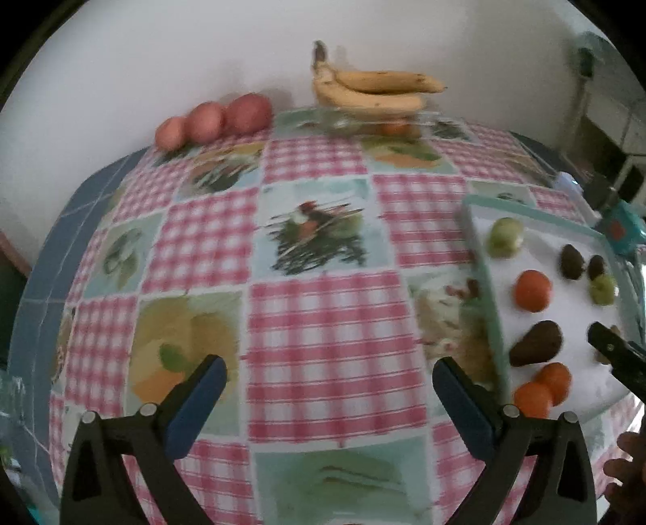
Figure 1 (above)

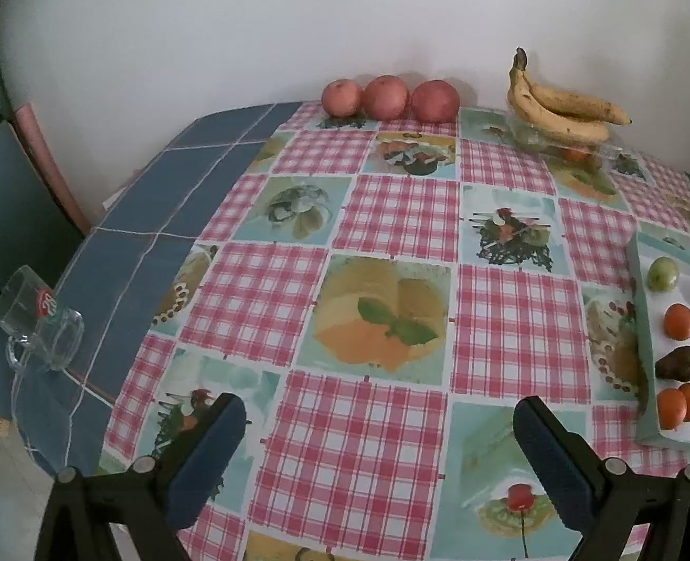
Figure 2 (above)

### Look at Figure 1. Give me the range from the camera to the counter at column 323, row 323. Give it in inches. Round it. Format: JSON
{"estimate_in": 7}

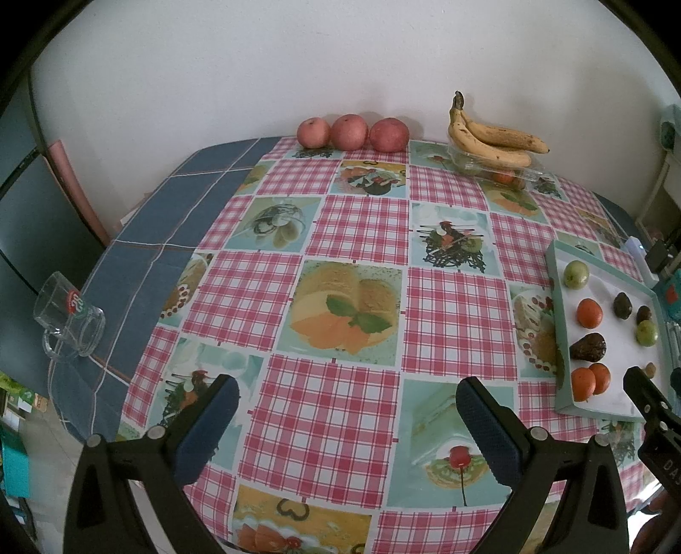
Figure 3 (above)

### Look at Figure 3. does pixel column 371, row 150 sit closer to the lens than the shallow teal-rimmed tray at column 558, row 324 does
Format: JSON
{"estimate": false}

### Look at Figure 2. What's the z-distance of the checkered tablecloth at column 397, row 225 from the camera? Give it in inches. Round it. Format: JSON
{"estimate_in": 13}

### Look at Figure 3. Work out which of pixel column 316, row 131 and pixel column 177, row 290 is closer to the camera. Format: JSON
{"estimate": "pixel column 177, row 290"}

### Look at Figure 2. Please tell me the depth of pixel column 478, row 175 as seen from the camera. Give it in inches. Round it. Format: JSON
{"estimate_in": 14}

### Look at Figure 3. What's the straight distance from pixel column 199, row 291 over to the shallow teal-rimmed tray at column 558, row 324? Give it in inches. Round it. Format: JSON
{"estimate_in": 17}

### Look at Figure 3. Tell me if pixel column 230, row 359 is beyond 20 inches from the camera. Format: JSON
{"estimate": false}

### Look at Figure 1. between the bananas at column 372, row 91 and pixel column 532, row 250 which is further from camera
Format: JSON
{"estimate": "bananas at column 372, row 91"}

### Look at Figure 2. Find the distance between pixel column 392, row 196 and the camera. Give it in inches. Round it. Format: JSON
{"estimate_in": 14}

